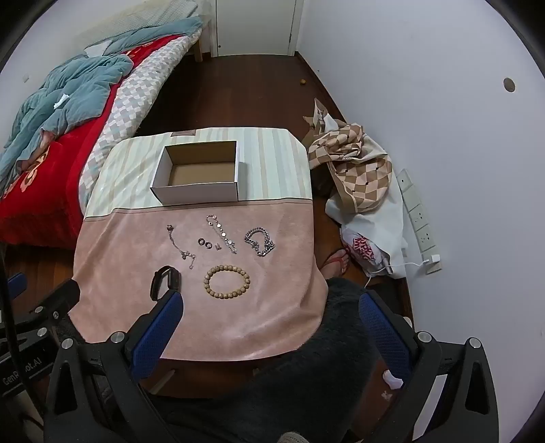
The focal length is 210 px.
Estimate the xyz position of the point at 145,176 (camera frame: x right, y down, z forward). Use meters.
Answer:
(-0.320, -0.141, 0.454)

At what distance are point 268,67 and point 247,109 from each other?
0.85 meters

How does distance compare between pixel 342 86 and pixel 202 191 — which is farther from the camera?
pixel 342 86

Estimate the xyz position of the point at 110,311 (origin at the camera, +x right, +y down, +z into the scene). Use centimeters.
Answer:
(-34.2, 17.1, 32.6)

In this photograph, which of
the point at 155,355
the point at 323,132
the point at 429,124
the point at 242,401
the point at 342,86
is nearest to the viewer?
the point at 155,355

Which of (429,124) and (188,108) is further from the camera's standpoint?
(188,108)

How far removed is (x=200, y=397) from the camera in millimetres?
618

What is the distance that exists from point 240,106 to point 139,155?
1030 mm

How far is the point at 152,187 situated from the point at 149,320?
0.37 metres

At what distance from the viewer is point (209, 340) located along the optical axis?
0.34 metres

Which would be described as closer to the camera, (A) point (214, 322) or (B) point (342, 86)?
(A) point (214, 322)

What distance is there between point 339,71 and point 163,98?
1.36m

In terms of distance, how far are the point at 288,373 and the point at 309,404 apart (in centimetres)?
6.5

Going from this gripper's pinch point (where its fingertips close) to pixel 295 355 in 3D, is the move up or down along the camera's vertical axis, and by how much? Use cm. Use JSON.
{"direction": "down", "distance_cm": 17.0}

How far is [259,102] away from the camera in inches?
51.16

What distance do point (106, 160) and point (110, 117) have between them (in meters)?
0.23

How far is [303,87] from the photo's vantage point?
4.767ft

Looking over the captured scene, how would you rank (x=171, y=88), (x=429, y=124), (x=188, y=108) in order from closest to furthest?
(x=429, y=124)
(x=188, y=108)
(x=171, y=88)

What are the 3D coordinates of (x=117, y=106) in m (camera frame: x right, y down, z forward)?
(-0.603, -0.491, 0.549)

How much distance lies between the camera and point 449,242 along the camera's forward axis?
0.54 meters

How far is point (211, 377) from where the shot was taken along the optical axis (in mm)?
663

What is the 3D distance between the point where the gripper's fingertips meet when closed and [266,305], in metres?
0.26

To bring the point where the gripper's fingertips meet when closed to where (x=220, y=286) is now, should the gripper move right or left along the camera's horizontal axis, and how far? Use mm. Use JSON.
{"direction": "left", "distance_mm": 95}

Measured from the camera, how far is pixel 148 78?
0.67 m

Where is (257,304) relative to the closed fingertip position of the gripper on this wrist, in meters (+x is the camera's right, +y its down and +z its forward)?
(-0.027, 0.099, 0.241)

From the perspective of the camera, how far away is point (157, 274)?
36.6 cm

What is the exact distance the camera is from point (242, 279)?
387 millimetres
